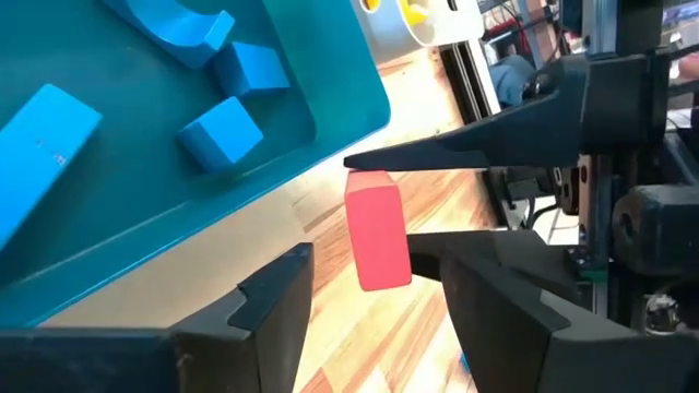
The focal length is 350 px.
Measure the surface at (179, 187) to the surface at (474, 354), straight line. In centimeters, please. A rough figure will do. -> It comes to 18cm.
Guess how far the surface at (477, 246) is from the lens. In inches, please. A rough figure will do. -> The depth is 6in.
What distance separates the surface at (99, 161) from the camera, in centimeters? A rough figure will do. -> 17cm or so.
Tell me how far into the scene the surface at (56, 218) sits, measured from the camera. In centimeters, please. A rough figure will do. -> 16cm or so.
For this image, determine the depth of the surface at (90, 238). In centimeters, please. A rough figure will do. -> Estimated at 17cm.
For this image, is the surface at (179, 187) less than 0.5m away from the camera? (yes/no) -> Yes.
